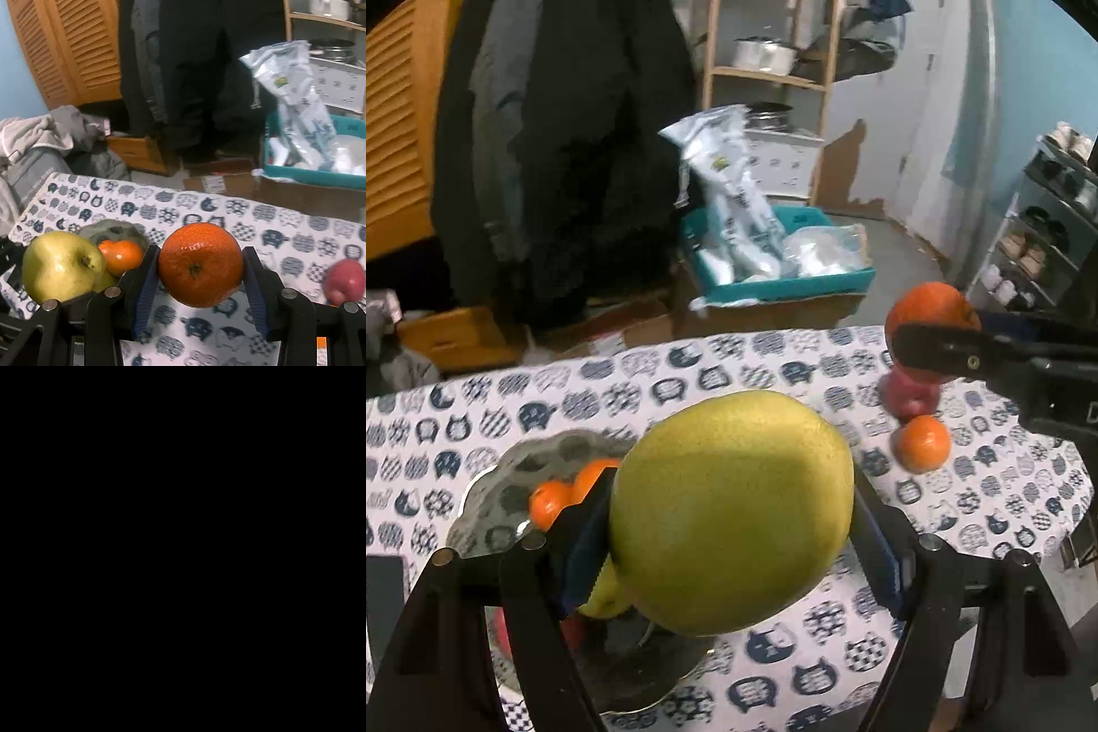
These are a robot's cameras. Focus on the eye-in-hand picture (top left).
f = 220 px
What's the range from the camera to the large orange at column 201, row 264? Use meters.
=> 0.092
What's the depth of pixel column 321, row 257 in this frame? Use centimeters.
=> 28.6
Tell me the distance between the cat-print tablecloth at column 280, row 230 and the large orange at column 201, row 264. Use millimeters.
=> 292
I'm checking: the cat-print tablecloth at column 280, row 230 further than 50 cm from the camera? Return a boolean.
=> false
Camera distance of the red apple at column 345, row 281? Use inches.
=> 8.2
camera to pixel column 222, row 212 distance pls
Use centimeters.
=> 37.9
